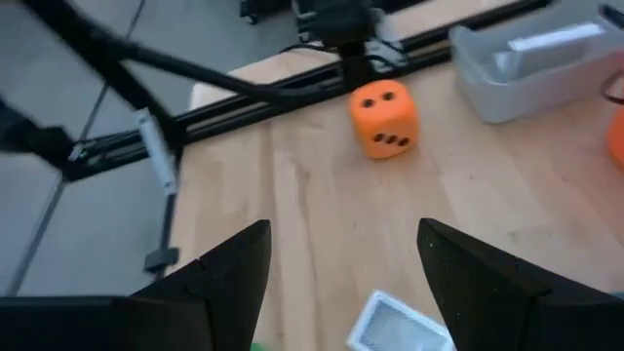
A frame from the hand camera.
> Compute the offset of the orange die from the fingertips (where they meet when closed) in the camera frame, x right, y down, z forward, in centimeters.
[8.1, -9.3, 29.5]
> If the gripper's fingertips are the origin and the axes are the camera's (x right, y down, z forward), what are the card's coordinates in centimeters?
[7.6, 13.8, 21.8]
